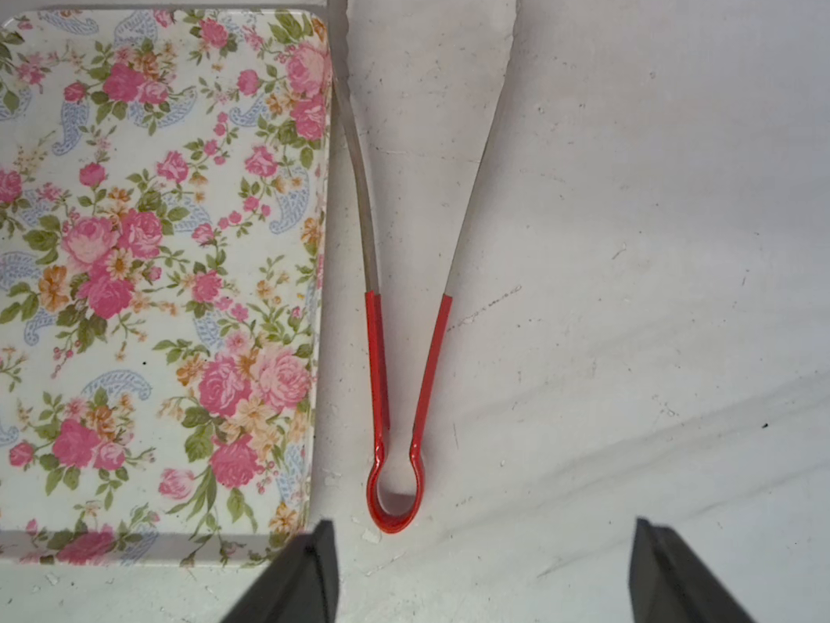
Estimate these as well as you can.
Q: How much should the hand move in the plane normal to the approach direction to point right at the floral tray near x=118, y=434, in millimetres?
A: left by 206 / down by 128
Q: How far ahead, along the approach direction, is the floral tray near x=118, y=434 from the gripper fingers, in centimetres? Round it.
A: 16
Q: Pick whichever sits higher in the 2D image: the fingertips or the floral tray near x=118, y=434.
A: the floral tray near x=118, y=434
